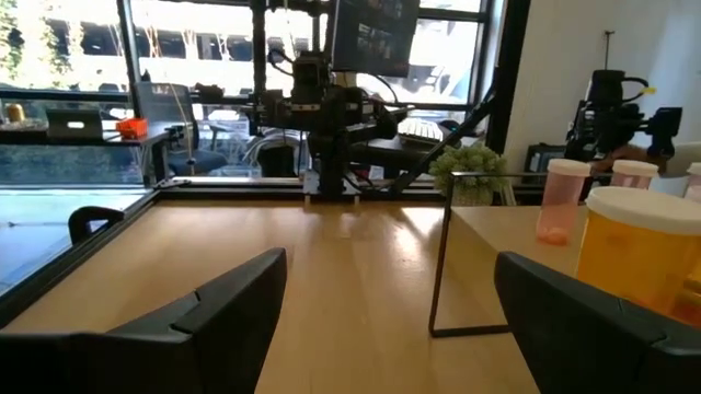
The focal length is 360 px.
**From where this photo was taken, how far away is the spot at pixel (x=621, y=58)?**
280.6 cm.

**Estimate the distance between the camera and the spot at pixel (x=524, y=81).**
276.6 cm.

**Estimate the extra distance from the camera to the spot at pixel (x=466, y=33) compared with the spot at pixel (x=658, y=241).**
280.6 cm.

